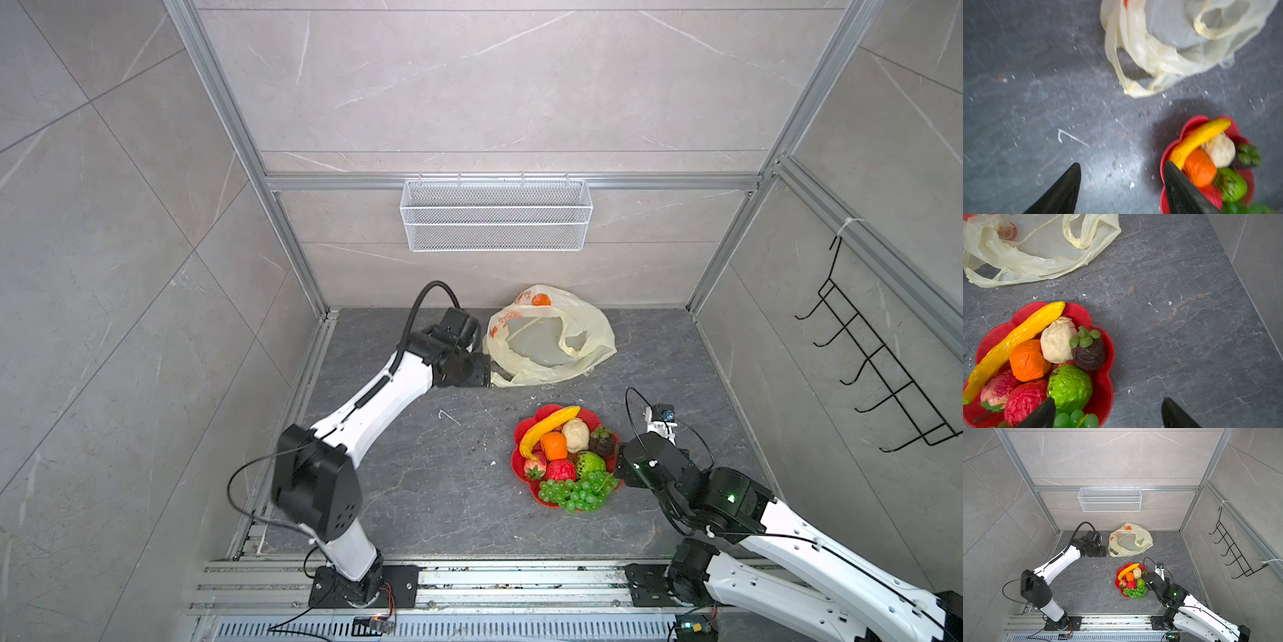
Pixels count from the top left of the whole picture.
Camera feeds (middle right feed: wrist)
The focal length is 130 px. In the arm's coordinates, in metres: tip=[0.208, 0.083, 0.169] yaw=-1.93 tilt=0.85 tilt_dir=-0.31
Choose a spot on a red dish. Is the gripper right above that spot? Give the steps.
Red dish: pixel (1102, 394)
Spot straight below the gripper: (1111, 393)
Offset right in the image ≈ -0.016 m
Offset up in the image ≈ -0.002 m
Image right, in the arm's axes = (cos(yaw), sin(yaw)) = (cos(-1.93), sin(-1.93)) = (-0.352, -0.936)
Image up, in the arm's axes = (-sin(yaw), cos(yaw)) = (0.936, -0.352)
Move = offset right × image right + offset up × image up = -0.016 × (-0.352, -0.936) + (-0.002) × (0.936, -0.352) = (0.004, 0.016) m
Goal = tip + move = (0.208, 0.083) + (0.004, 0.016) = (0.212, 0.099) m
Length of the move = √(0.004² + 0.016²) = 0.016 m
Lined up (within 0.02 m)? 0.016 < 0.02, so yes
